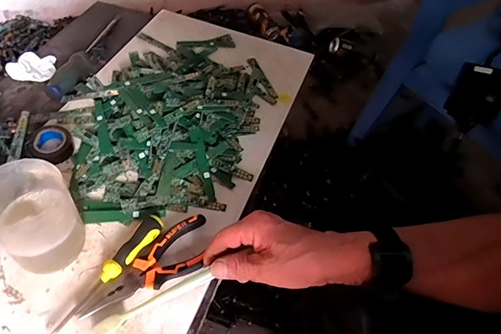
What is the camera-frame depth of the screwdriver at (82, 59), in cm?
62.8
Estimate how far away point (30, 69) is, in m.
0.593
